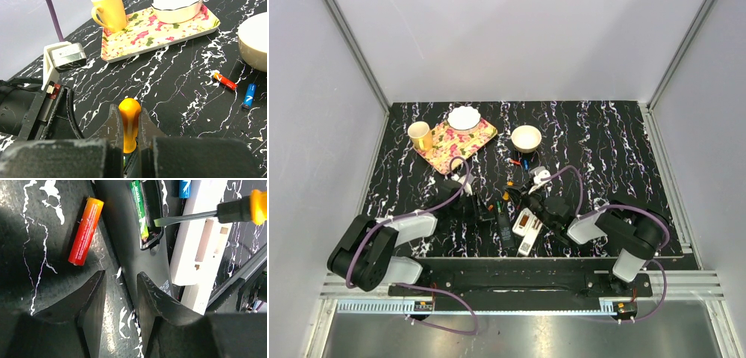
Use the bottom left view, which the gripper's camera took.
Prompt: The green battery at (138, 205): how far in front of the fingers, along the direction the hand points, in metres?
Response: ~0.031 metres

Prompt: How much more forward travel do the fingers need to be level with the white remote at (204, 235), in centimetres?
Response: ~7.4 centimetres

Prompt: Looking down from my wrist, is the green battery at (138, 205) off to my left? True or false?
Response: false

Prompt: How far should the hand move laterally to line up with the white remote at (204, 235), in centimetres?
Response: 8.7 centimetres to the right

